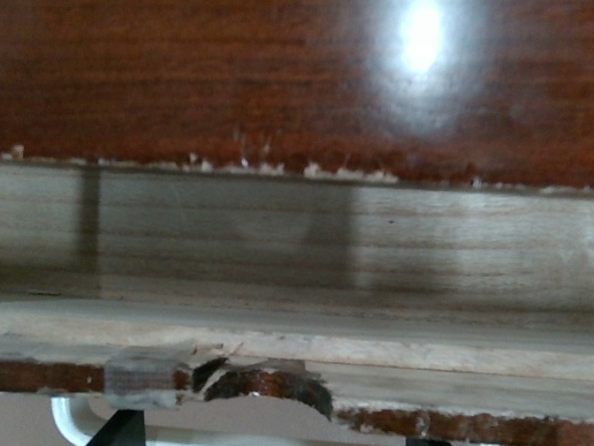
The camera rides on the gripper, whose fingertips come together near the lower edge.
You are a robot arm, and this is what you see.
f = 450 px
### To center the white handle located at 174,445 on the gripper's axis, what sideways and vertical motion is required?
4.9 cm left / 2.4 cm down.

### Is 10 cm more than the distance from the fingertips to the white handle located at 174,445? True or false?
True.

